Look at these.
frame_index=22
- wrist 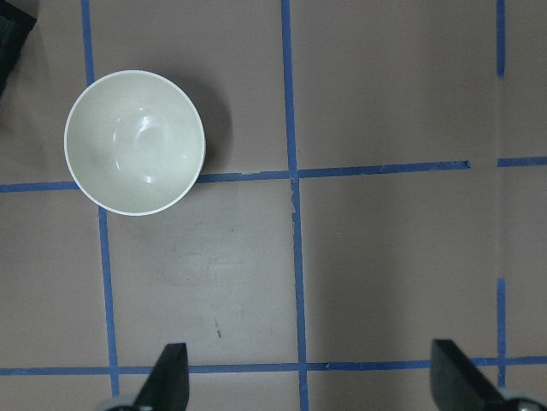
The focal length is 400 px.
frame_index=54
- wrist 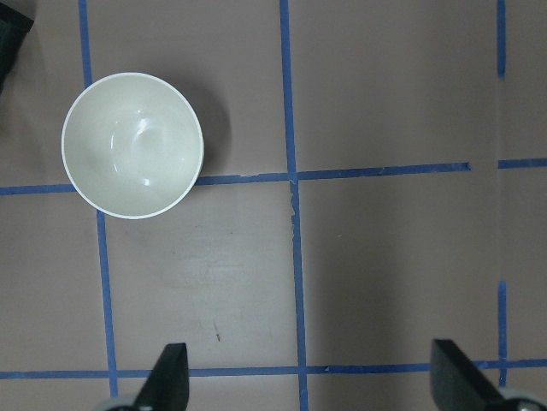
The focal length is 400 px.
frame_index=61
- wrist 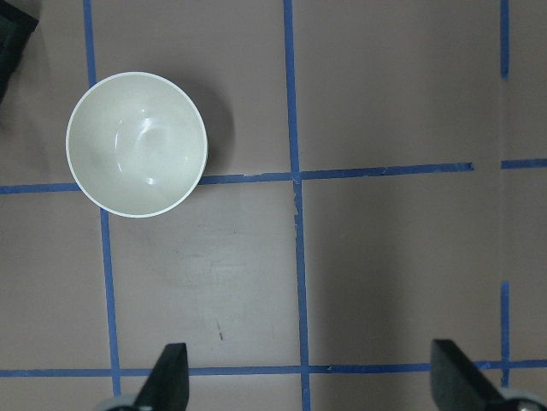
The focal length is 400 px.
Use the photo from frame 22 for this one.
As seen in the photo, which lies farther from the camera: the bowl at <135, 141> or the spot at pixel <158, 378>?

the bowl at <135, 141>

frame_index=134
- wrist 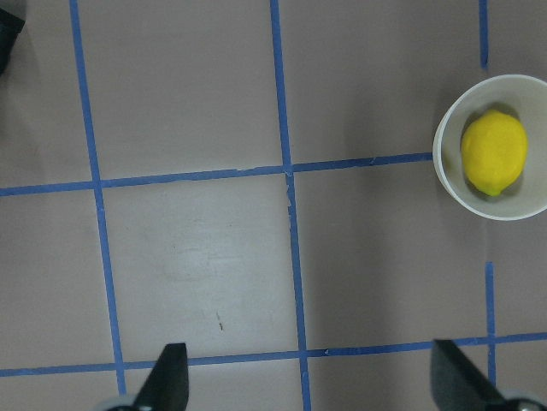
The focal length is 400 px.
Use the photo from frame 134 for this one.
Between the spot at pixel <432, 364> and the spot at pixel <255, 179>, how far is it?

36.4 cm

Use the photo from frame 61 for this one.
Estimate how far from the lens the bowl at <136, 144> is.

47.5 cm

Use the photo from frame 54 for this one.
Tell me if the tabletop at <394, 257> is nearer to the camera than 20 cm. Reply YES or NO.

NO

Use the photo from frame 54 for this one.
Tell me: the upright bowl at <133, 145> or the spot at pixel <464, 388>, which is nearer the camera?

the spot at pixel <464, 388>

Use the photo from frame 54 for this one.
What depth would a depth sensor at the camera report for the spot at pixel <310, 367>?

48.8 cm

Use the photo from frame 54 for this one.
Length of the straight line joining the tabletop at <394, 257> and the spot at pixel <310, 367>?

17.0 cm

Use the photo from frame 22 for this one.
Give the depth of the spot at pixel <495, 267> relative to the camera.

46.8 cm

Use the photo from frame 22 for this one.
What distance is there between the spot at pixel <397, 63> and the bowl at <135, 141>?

32.2 cm

